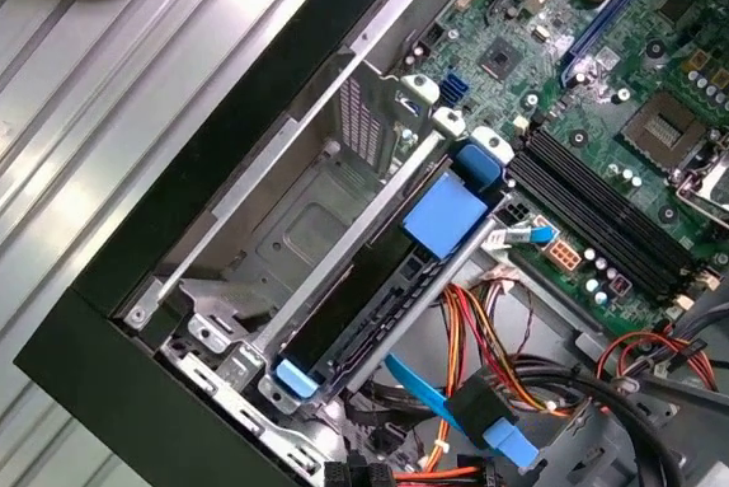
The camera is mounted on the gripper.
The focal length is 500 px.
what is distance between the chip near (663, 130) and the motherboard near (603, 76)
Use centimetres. roughly 5.1 cm
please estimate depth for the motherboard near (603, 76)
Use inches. roughly 12.6 in
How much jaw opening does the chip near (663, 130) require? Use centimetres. roughly 4.1 cm
